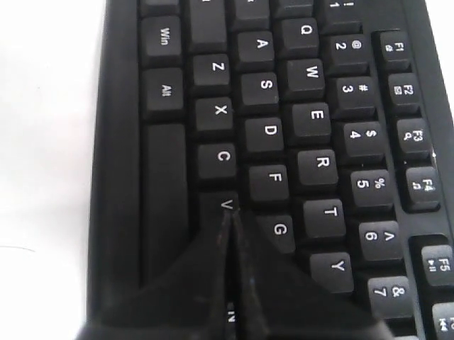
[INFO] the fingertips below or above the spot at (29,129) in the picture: Below.
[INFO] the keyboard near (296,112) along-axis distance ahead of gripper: 33 millimeters.
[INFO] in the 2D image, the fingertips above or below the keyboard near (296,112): Below.
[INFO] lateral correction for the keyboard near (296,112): Right.
